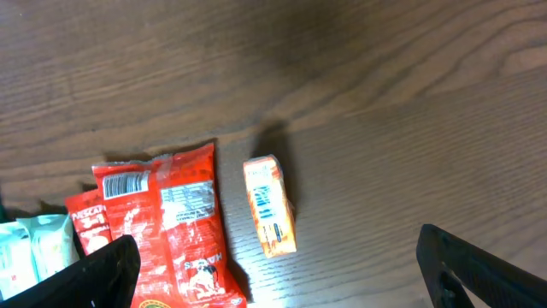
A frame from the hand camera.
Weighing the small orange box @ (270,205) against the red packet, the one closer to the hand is the small orange box.
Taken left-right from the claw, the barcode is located 4.9 inches left.
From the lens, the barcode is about 9.3 inches away.
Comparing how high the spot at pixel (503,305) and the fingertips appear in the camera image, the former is lower.
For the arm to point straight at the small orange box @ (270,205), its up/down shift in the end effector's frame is 2.0 inches down.
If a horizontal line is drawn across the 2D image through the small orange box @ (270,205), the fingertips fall below it.
